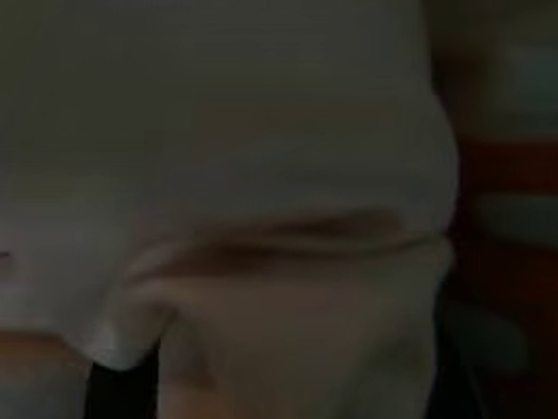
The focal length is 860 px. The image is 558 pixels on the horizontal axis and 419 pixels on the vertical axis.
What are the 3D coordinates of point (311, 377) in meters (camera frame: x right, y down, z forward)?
(0.002, 0.011, 0.061)

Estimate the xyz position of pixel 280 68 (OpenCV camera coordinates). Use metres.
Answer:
(0.000, -0.010, 0.063)

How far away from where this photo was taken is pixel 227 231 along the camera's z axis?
0.064 m

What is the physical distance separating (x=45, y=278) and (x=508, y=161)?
0.040m

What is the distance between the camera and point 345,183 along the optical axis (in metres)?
0.064

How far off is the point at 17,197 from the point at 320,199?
0.025 meters

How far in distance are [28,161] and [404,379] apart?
1.30 inches

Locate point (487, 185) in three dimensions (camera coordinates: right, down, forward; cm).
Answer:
(1.8, -0.2, 7.7)

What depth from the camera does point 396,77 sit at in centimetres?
6.7

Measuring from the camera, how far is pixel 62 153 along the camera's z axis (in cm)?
6.6

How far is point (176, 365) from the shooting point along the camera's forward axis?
6.4 cm

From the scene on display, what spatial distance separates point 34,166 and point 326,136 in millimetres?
23

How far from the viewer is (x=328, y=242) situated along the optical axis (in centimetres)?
6.5

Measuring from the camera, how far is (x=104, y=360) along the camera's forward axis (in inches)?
2.62

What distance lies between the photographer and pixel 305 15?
0.063 meters

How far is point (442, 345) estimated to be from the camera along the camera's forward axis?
0.226ft
